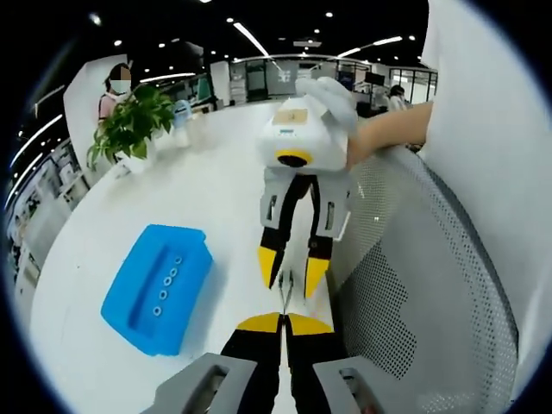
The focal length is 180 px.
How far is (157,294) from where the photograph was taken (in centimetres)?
20.2

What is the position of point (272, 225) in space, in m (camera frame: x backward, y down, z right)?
(-0.186, 0.001, -0.013)

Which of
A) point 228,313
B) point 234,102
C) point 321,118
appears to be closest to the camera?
point 321,118

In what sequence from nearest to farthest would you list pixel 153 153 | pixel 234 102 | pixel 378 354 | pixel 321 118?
pixel 321 118 → pixel 378 354 → pixel 153 153 → pixel 234 102

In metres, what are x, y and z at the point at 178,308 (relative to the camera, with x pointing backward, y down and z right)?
(-0.163, 0.093, -0.119)

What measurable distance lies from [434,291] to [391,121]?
21.4 centimetres

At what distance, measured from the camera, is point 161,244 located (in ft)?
0.833

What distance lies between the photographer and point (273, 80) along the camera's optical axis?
4059mm

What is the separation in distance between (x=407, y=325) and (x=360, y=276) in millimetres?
99

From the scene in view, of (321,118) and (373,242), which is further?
(373,242)

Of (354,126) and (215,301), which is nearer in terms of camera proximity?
(354,126)

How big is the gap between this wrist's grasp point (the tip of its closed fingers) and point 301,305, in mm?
92

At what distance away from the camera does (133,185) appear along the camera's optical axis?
1.515ft

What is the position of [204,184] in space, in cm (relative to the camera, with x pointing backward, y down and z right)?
(-40.3, -9.8, -19.6)

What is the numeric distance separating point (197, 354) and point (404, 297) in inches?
9.62

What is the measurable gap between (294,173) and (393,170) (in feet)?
0.471

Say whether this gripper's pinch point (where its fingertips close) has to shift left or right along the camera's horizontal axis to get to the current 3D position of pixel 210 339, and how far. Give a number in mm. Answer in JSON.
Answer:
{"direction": "left", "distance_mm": 92}

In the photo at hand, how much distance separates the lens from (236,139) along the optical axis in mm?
623

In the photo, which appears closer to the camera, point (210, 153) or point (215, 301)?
point (215, 301)

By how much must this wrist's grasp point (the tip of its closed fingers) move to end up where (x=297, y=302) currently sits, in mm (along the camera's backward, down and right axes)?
(-86, 33, 11)

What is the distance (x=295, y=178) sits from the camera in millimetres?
178

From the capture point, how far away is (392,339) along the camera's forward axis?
14.5 centimetres

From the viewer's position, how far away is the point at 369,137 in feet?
0.605

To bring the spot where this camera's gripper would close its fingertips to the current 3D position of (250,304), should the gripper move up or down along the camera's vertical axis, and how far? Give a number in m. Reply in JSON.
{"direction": "down", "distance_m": 0.037}

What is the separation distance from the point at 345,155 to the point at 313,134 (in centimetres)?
3.8

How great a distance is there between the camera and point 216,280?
225 millimetres

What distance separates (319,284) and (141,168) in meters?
0.738
